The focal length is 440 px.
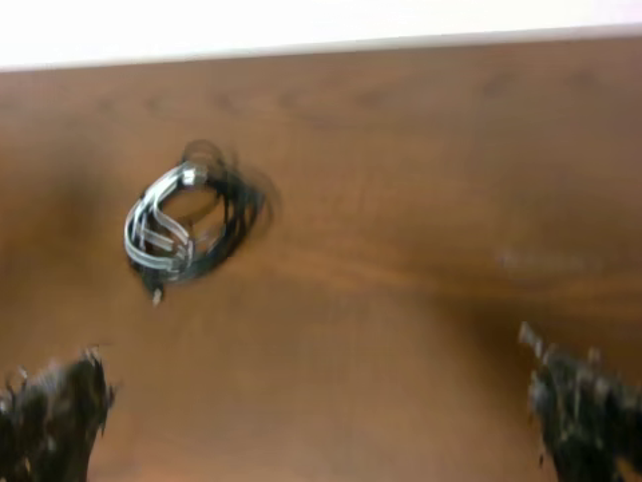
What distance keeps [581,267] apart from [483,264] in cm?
7.5

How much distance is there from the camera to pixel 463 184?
1.399 ft

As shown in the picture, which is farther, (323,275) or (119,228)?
(119,228)

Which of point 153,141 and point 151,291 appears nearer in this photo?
point 151,291

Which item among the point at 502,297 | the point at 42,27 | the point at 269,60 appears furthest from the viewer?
the point at 42,27

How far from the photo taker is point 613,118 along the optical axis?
17.00 inches

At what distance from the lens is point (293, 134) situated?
0.512 metres

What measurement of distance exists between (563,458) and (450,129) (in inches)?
16.71

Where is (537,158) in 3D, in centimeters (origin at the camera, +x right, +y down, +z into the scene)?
(20.9, -8.0, 42.4)

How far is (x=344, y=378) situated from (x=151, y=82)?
1.710 feet

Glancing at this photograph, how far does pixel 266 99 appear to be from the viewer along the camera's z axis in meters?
0.556

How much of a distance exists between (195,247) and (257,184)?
0.318 feet

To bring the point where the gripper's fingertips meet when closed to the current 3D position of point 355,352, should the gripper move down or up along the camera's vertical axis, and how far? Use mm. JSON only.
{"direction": "down", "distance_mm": 58}

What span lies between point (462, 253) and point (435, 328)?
0.074 metres

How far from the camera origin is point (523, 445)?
0.991 ft

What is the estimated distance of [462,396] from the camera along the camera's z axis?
0.326m

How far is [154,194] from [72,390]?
0.424 m

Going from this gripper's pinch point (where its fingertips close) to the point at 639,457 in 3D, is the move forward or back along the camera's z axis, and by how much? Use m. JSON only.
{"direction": "back", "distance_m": 0.030}

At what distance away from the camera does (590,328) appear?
333 millimetres

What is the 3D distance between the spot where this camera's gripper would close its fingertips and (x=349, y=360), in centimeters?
27.1

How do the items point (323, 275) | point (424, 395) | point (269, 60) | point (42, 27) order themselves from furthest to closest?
point (42, 27) > point (269, 60) > point (323, 275) > point (424, 395)

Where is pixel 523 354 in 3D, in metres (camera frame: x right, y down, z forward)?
(0.154, 0.086, 0.333)

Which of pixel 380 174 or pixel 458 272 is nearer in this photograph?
pixel 458 272

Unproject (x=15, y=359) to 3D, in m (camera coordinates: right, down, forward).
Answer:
(-0.306, 0.119, 0.423)

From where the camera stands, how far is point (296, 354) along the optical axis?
1.210 ft

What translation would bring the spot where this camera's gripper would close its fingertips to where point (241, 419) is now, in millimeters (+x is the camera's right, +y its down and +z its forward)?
(-62, 110, 254)

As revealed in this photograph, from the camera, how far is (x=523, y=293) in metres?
0.357
